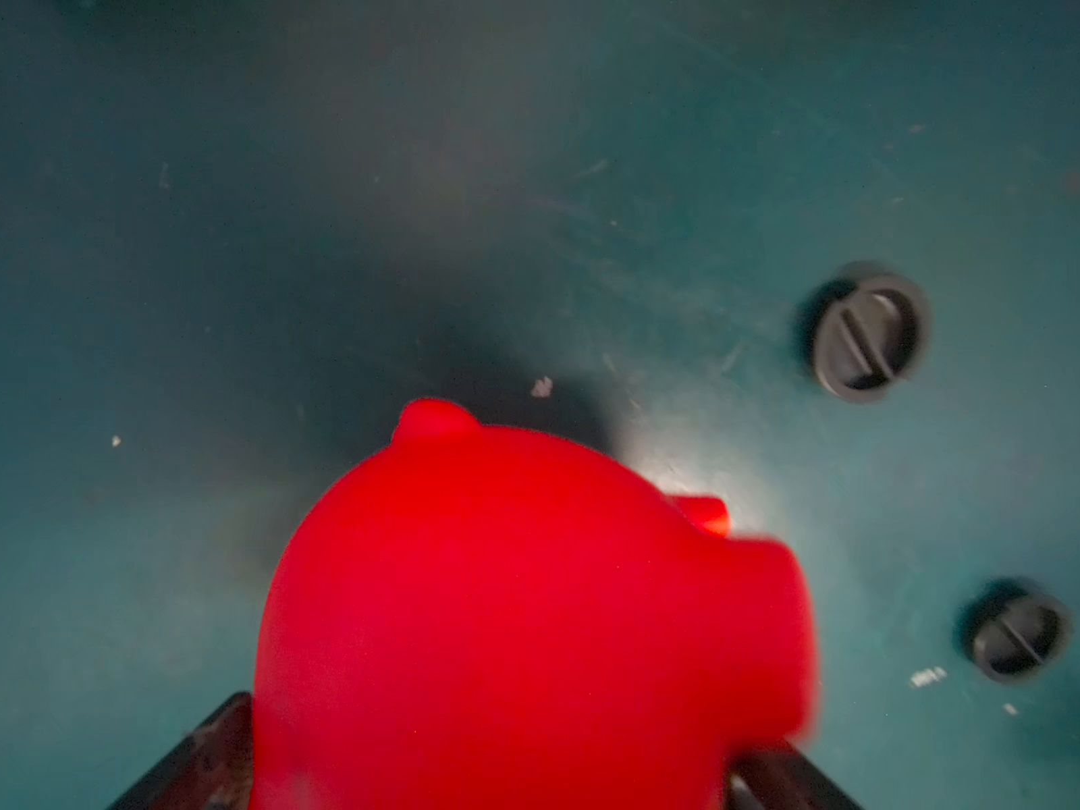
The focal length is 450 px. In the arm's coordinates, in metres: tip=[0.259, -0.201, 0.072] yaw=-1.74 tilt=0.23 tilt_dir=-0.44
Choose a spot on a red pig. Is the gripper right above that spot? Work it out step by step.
Red pig: at (521, 604)
Spot straight below the gripper: (465, 531)
Offset right in the image ≈ 0.007 m
Offset up in the image ≈ 0.026 m, ignoring height (the point only appears below the landing spot because of the viewpoint)
Image right, in the arm's axes = (cos(yaw), sin(yaw)) = (cos(-1.74), sin(-1.74)) = (-0.168, -0.986)
Image up, in the arm's axes = (-sin(yaw), cos(yaw)) = (0.986, -0.168)
Move = offset right × image right + offset up × image up = 0.007 × (-0.168, -0.986) + 0.026 × (0.986, -0.168) = (0.024, -0.011) m
Target = tip + move = (0.259, -0.201) + (0.024, -0.011) = (0.283, -0.212) m
Distance to move = √(0.024² + (-0.011)²) = 0.026 m
Lined up (within 0.02 m)? 0.026 ≥ 0.02, so no
